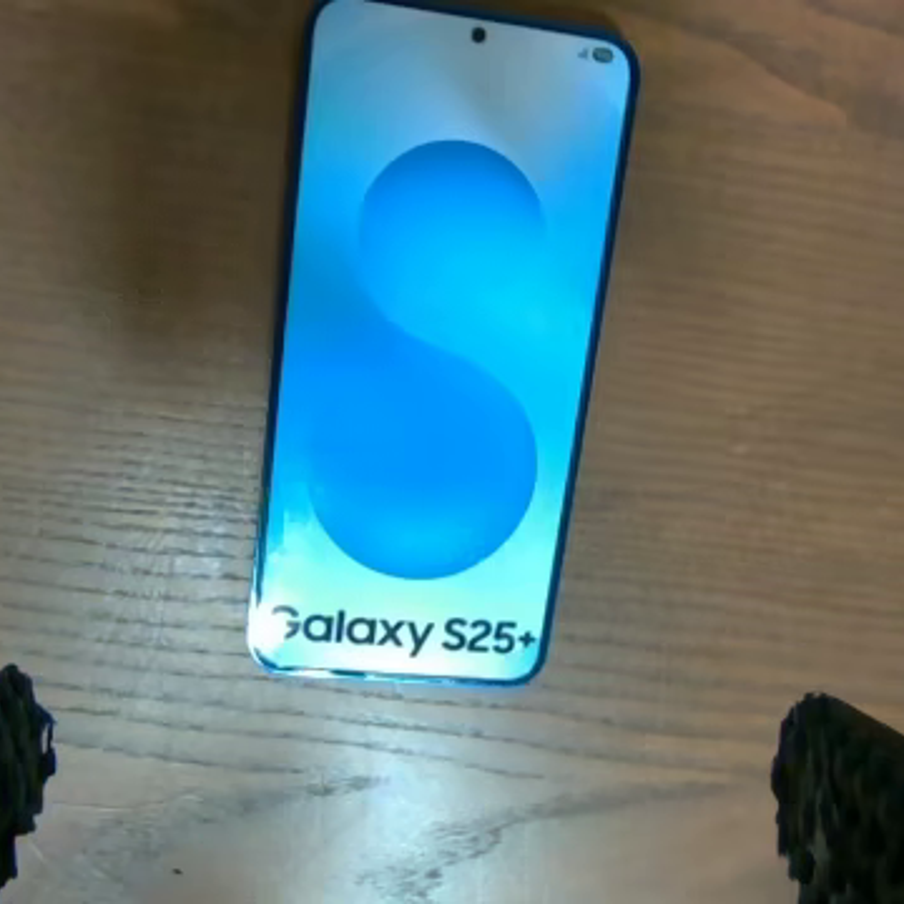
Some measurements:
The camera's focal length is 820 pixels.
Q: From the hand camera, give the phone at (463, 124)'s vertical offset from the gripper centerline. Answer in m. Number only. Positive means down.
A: -0.058
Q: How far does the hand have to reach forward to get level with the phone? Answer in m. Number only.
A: 0.123
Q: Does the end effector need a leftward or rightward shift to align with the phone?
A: right
